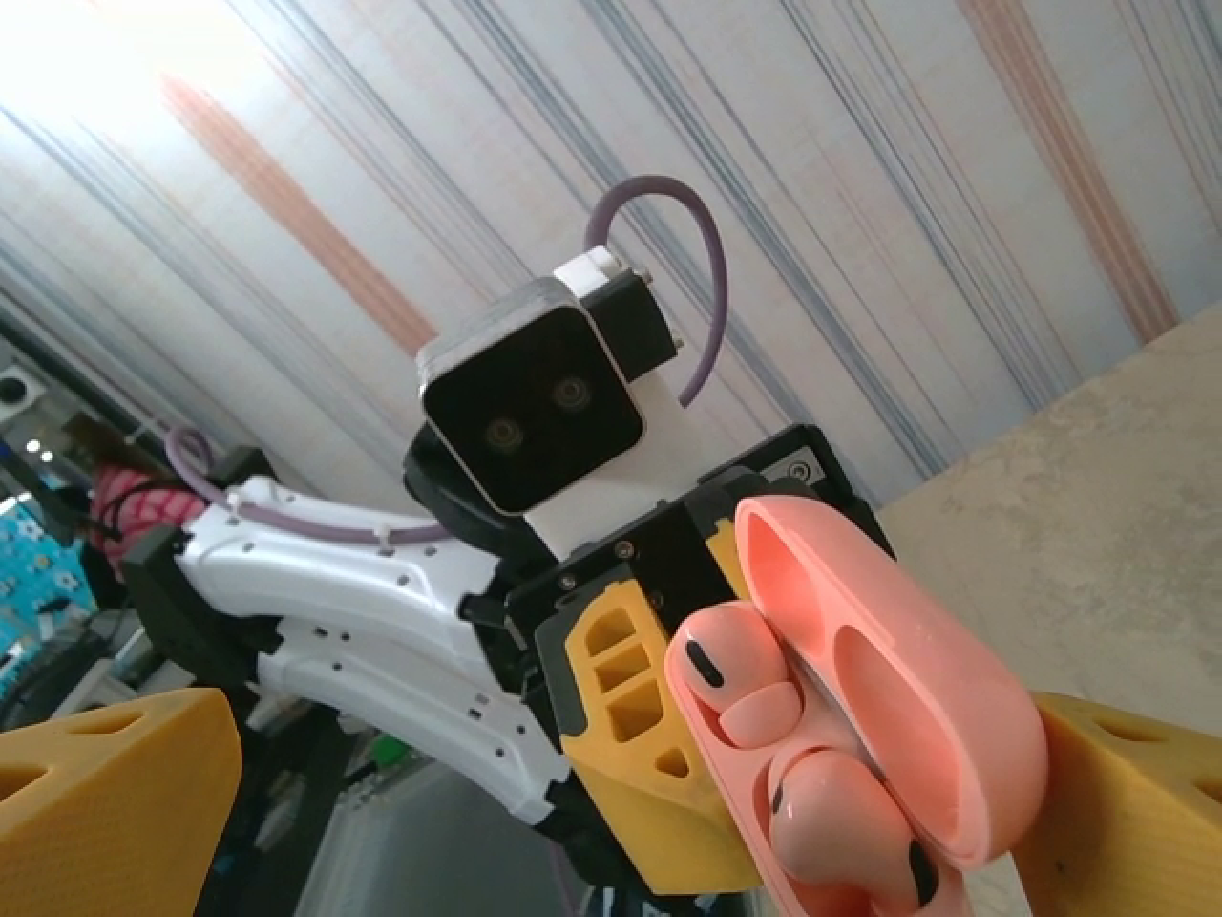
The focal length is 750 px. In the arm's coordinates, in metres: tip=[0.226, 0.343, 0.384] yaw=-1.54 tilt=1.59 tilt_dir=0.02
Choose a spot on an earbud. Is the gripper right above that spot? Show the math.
Earbud: pixel (842, 831)
Spot straight below the gripper: (710, 820)
Offset right in the picture ≈ 0.019 m
Offset up in the picture ≈ -0.013 m
Picture right, in the arm's axes = (cos(yaw), sin(yaw)) = (cos(-1.54), sin(-1.54)) = (0.031, -1.000)
Picture up, in the arm's axes = (-sin(yaw), cos(yaw)) = (1.000, 0.031)
Move = offset right · picture right + offset up · picture up = 0.019 · (0.031, -1.000) + (-0.013) · (1.000, 0.031) = (-0.012, -0.019) m
Goal = tip + move = (0.226, 0.343) + (-0.012, -0.019) = (0.214, 0.324) m
Length of the move = √((-0.012)² + (-0.019)²) = 0.022 m
Lined up (within 0.02 m)? 0.022 ≥ 0.02, so no
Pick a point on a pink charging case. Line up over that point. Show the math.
Pink charging case: pixel (944, 774)
Spot straight below the gripper: (710, 820)
Offset right in the picture ≈ 0.032 m
Offset up in the picture ≈ -0.011 m, after correcting for the viewing angle (in raw pixels, the point is above the landing spot)
Picture right, in the arm's axes = (cos(yaw), sin(yaw)) = (cos(-1.54), sin(-1.54)) = (0.031, -1.000)
Picture up, in the arm's axes = (-sin(yaw), cos(yaw)) = (1.000, 0.031)
Move = offset right · picture right + offset up · picture up = 0.032 · (0.031, -1.000) + (-0.011) · (1.000, 0.031) = (-0.010, -0.032) m
Goal = tip + move = (0.226, 0.343) + (-0.010, -0.032) = (0.216, 0.311) m
Length of the move = √((-0.010)² + (-0.032)²) = 0.034 m
Lined up to begin with (within 0.02 m)? 0.034 ≥ 0.02, so no
